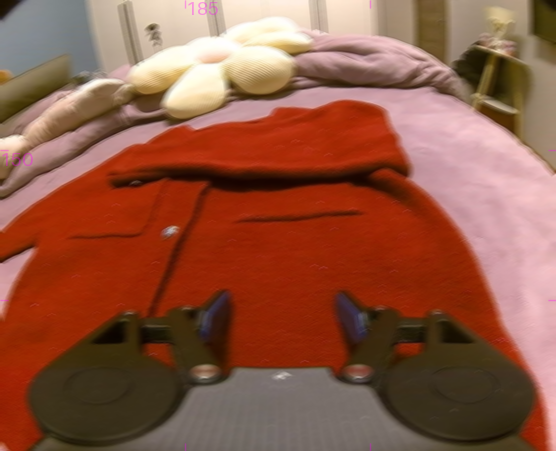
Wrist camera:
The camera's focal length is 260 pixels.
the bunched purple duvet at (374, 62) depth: 508 mm
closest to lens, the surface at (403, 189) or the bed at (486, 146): the surface at (403, 189)
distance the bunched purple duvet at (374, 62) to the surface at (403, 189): 516 mm
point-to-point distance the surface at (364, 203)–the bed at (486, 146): 285 mm
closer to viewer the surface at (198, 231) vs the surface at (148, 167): the surface at (198, 231)
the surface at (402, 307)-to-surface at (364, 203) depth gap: 73 mm
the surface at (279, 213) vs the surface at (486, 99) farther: the surface at (486, 99)
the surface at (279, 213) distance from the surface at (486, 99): 1910 mm
